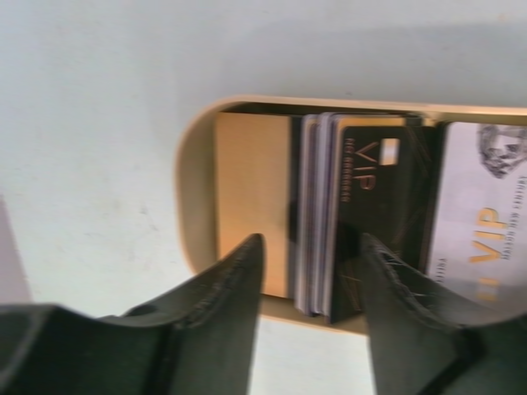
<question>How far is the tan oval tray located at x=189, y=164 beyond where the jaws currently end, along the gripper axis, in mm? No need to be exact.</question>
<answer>roughly 33 mm</answer>
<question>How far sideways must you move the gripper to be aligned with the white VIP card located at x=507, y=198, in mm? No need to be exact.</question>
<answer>84 mm right</answer>
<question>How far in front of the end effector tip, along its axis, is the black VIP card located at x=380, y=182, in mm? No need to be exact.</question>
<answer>roughly 17 mm</answer>
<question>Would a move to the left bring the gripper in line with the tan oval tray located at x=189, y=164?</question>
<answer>yes</answer>
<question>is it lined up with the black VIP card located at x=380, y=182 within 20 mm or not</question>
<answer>no</answer>
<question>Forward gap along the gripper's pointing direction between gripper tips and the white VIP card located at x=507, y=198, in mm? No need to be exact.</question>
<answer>roughly 14 mm</answer>
